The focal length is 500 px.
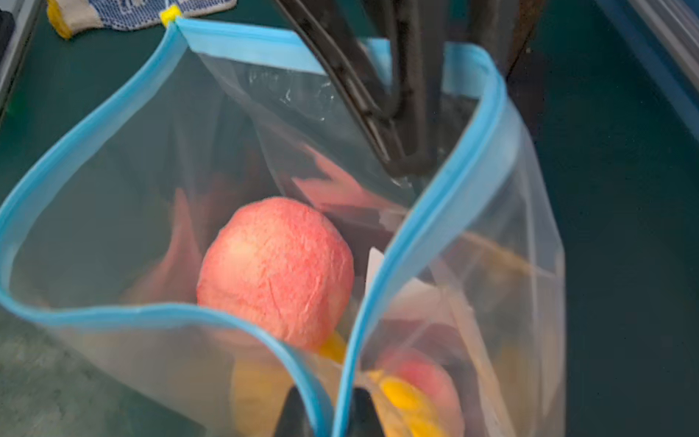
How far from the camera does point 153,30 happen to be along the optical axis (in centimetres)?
53.2

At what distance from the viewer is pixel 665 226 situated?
0.525 m

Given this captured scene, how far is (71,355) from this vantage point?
0.350 m

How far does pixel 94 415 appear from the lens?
335 millimetres

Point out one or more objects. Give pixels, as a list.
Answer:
- bag (519, 258)

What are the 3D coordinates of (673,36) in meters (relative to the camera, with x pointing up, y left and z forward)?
(0.198, -0.369, 0.579)

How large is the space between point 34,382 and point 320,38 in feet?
1.047

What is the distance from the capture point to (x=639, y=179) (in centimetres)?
55.3

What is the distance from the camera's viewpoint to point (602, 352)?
1.435 ft

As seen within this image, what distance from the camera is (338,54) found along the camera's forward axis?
142 mm

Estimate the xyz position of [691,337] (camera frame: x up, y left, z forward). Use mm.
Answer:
(-88, -284, 462)

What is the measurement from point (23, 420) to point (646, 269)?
51.6 centimetres

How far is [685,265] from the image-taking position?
0.503 m

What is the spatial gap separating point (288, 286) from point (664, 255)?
0.434 metres

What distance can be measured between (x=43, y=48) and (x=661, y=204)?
0.664m
